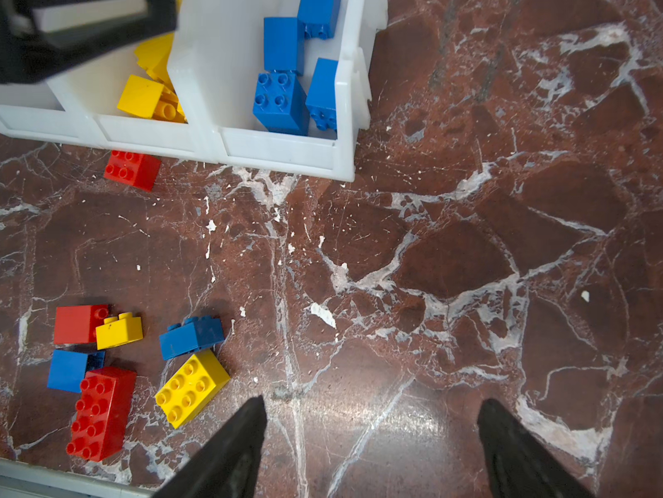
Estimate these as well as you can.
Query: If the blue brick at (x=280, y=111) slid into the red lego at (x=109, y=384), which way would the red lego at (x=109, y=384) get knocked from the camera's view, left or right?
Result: left
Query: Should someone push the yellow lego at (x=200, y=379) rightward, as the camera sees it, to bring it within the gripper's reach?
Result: yes
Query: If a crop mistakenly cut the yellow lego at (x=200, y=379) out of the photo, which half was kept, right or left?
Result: right
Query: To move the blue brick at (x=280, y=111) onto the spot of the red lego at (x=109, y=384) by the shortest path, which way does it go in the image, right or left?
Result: left
